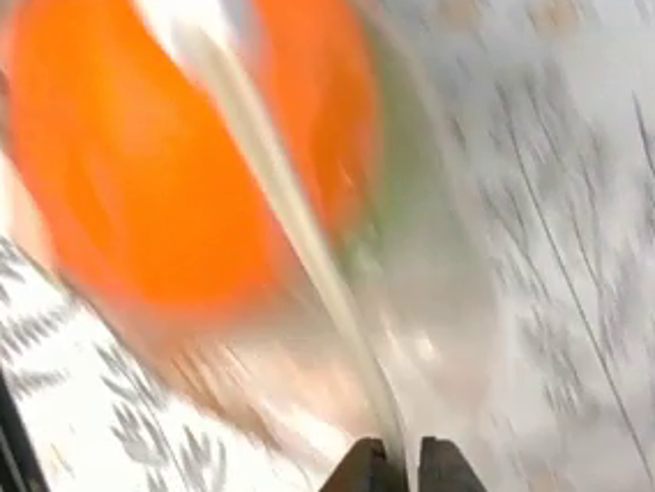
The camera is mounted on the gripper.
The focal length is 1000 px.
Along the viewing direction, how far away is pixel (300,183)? 17.0 centimetres
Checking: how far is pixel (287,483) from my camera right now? 35.9 centimetres
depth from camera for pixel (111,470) 36.1 centimetres
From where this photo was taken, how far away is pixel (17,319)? 36.4 centimetres
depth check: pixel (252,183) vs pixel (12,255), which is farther pixel (12,255)
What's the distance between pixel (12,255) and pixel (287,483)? 12.7 centimetres
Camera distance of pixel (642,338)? 35.5 centimetres
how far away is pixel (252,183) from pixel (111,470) 22.2 centimetres
